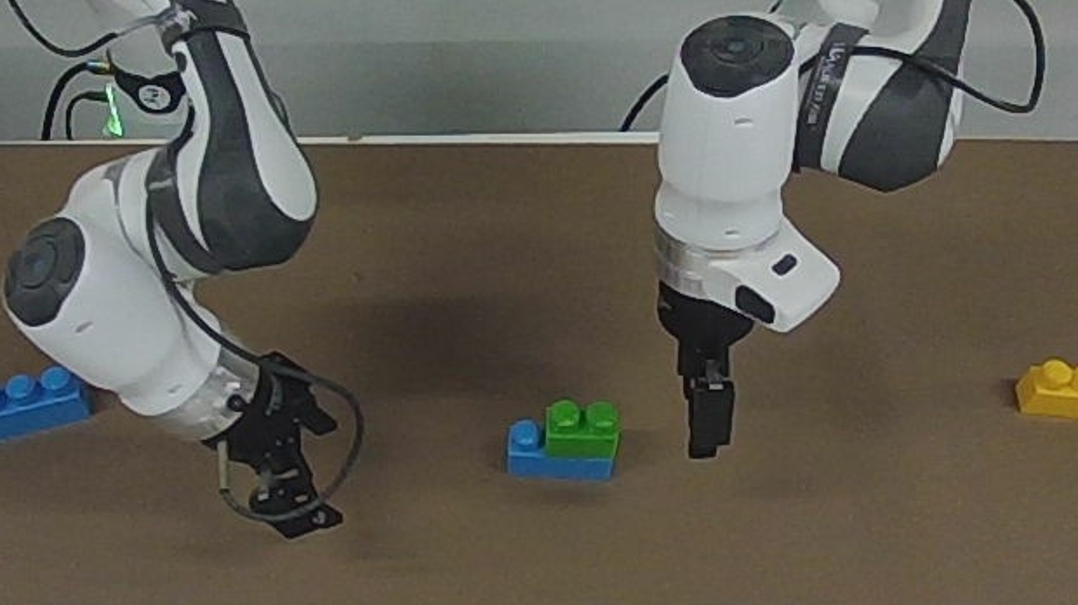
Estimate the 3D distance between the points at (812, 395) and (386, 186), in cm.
51.5
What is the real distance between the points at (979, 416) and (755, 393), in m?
0.21
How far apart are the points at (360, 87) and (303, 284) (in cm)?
95.7
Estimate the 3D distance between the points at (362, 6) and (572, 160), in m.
0.78
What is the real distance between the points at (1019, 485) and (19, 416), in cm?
92.9
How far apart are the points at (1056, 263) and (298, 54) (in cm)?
130.1
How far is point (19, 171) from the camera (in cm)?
120.7
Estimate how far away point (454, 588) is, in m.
0.92
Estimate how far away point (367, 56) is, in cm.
192.9
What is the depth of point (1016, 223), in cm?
118.0
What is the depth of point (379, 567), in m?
0.94
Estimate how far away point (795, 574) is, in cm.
94.0
